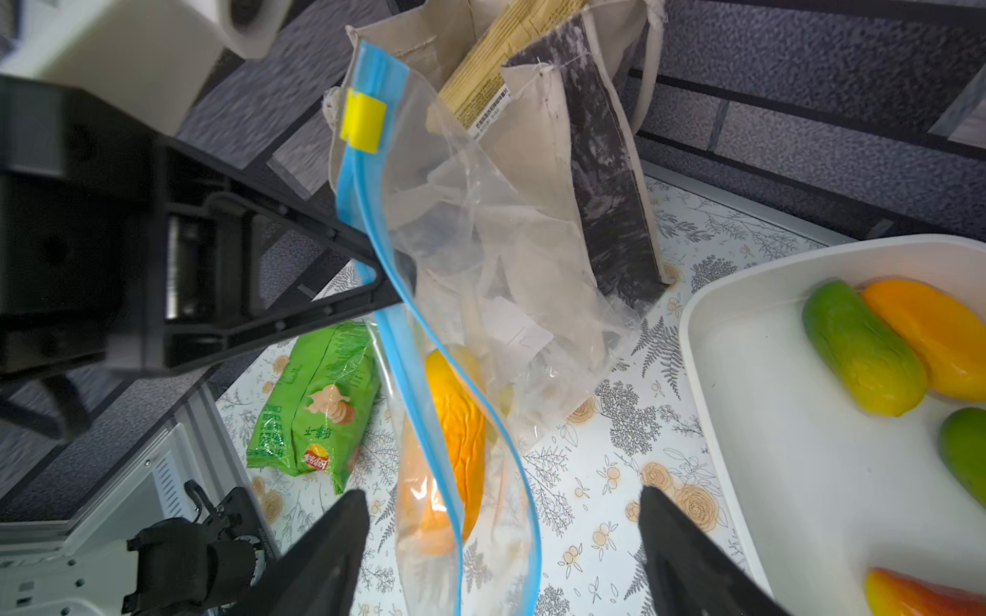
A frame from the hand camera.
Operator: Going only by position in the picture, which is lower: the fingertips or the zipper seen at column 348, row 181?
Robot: The fingertips.
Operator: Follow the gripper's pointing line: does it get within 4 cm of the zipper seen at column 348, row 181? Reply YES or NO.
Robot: NO.
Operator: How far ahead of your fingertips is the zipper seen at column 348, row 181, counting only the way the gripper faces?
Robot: 6.8 cm.
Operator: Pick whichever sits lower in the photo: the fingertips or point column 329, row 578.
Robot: Point column 329, row 578.
